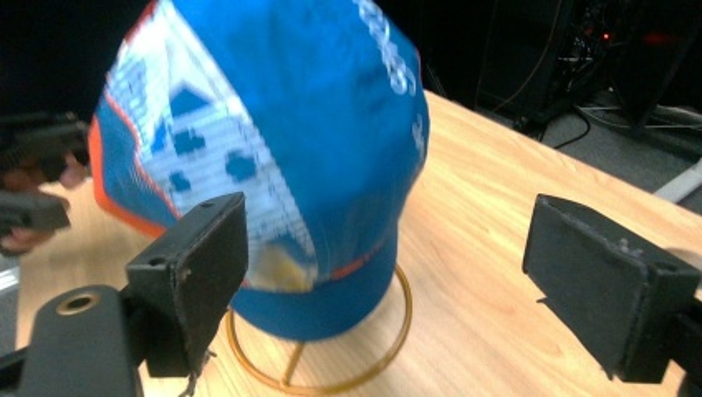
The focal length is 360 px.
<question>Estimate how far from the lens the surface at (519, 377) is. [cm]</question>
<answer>It's about 26.1 centimetres away.</answer>
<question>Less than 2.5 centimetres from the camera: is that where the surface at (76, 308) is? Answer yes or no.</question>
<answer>no</answer>
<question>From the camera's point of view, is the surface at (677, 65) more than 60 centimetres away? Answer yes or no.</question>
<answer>yes</answer>
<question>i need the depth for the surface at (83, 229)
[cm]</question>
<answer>That's 40.2 centimetres.</answer>
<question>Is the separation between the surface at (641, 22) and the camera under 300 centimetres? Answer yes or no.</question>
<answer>yes</answer>
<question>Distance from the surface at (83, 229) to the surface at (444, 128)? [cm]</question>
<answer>About 48.4 centimetres apart.</answer>
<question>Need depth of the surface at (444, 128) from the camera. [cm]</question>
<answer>I'd estimate 54.1 centimetres.</answer>
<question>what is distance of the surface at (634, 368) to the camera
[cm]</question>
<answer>That's 6.6 centimetres.</answer>
